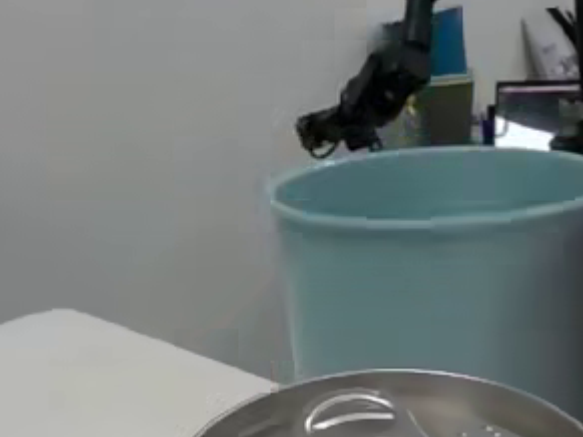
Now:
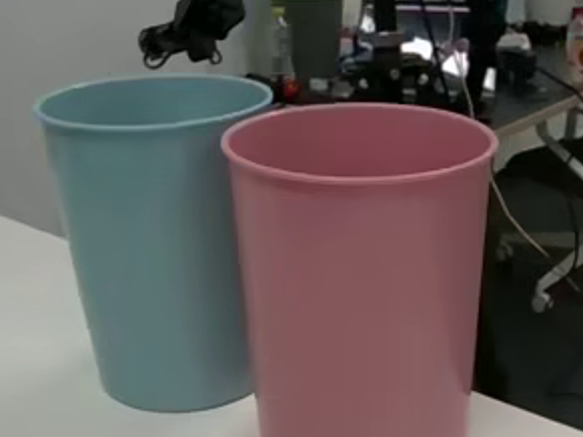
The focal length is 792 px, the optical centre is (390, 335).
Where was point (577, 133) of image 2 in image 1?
out of view
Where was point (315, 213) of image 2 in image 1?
out of view
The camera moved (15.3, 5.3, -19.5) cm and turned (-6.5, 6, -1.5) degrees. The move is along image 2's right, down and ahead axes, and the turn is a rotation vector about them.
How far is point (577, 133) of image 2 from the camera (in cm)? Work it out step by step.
Match in image 1: out of view, so can't triangulate
Depth ≈ 260.1 cm
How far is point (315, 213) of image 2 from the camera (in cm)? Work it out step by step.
Match in image 1: out of view, so can't triangulate
Depth ≈ 41.4 cm
